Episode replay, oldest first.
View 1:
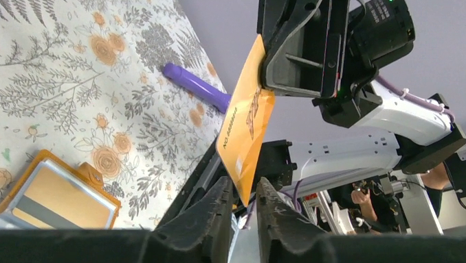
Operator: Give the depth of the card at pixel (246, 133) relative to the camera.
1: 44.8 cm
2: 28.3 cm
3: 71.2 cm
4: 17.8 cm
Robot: 4
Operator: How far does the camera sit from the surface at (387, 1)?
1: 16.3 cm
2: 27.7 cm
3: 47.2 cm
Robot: 2
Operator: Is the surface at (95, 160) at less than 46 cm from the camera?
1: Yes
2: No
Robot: 1
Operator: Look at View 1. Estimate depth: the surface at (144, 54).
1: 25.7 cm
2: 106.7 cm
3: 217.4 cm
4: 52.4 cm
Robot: 4
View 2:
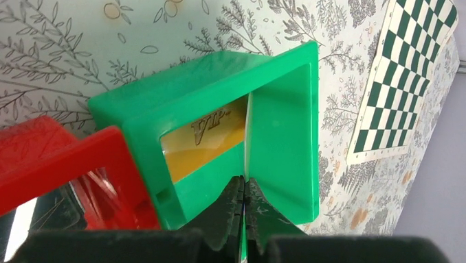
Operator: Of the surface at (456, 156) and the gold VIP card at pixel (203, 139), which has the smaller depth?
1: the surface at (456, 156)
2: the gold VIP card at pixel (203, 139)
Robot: 2
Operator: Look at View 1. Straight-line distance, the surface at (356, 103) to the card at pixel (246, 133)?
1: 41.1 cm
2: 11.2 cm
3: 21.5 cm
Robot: 3
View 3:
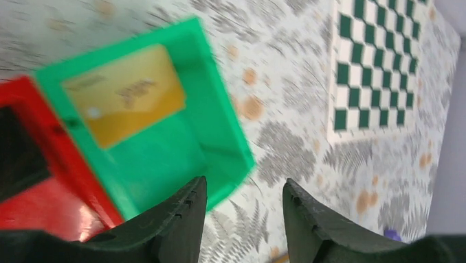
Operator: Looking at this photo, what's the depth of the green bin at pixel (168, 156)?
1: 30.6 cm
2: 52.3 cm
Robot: 1
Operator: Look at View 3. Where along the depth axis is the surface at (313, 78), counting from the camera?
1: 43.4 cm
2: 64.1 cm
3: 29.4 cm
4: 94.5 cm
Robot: 1
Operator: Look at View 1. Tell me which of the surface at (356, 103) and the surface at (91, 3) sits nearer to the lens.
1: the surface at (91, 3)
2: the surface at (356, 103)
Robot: 2
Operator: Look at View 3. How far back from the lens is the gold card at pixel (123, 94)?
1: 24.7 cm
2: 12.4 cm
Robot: 1
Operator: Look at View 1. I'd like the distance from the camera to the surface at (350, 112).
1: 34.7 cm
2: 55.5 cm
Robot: 1
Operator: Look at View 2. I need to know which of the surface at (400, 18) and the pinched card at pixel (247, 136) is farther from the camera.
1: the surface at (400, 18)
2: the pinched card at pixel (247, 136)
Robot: 1
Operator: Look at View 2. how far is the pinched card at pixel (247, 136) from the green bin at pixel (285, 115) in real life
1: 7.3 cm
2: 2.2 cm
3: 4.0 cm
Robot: 3
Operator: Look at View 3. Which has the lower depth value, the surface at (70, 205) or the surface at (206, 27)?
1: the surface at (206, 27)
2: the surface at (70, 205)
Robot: 2
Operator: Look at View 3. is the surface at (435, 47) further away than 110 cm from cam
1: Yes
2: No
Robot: 2
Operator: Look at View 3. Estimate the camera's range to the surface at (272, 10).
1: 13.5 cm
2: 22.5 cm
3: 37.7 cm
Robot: 3
